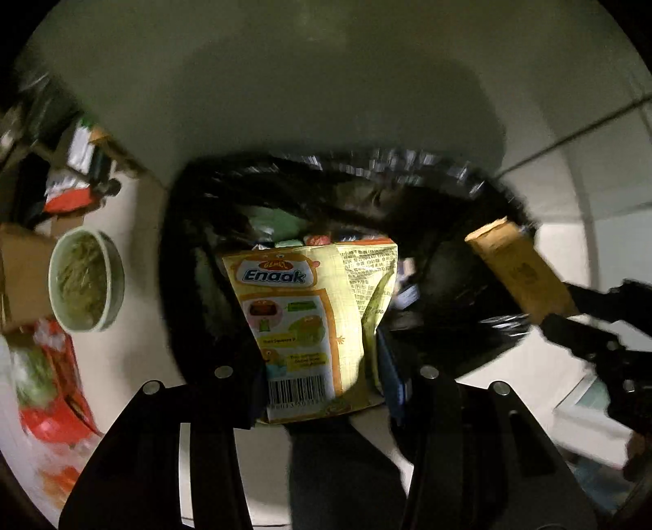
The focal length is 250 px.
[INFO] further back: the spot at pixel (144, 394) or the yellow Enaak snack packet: the yellow Enaak snack packet
